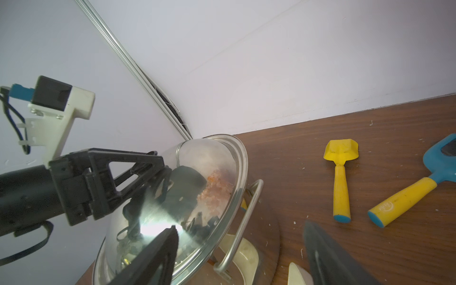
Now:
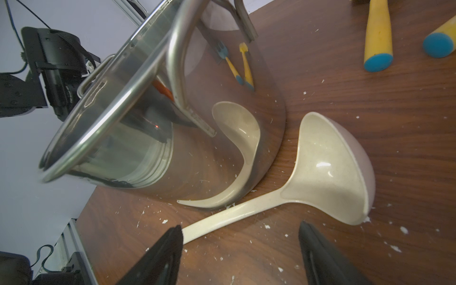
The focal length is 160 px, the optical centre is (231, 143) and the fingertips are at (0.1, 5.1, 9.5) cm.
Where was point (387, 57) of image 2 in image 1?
[346, 218]
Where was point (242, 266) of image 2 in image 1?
out of view
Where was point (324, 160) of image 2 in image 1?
out of view
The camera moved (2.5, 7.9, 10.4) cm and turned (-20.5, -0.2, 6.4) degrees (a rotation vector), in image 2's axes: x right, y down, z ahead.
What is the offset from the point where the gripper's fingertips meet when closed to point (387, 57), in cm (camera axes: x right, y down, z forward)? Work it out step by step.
Match in image 1: (346, 218)
Lens distortion: small, but non-square pixels can throw off triangulation
Depth by eye: about 16.8 cm
Right of the camera: about 16.3 cm
Down from the camera: about -8.5 cm
Offset = (right, down, depth) - fingertips = (16.3, -8.5, 16.8) - (0.1, 5.1, 9.5) = (16.2, -13.6, 7.3) cm
Between the fingers? no
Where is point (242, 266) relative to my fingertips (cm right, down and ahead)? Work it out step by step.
Match in image 1: out of view, so can't triangulate
Depth by eye: about 17.5 cm
Right of the camera: about 1.1 cm
Down from the camera: about 12.6 cm
Offset = (right, down, depth) - fingertips = (1.1, 12.6, 17.5) - (0.1, 5.1, 9.5) = (1.0, 7.5, 8.0) cm
Between the fingers? no
